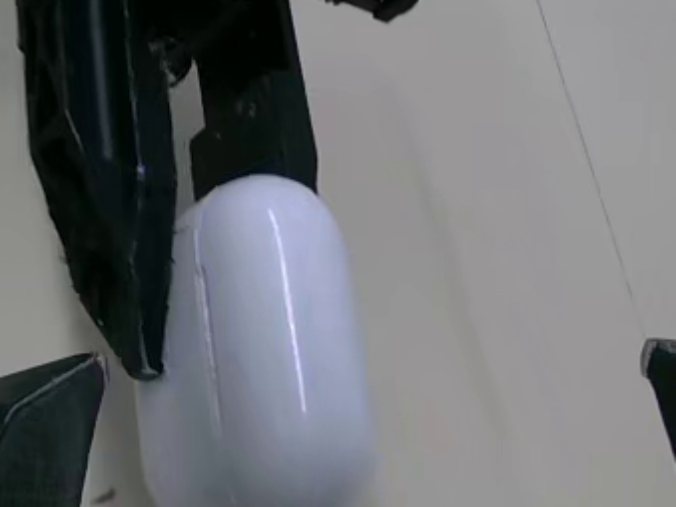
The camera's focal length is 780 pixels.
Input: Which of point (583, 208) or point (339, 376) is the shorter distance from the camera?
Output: point (339, 376)
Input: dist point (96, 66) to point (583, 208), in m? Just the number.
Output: 0.256
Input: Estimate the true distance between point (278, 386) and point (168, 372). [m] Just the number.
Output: 0.019
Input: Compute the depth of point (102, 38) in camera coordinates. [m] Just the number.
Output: 0.125
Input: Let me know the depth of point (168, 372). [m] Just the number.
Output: 0.115
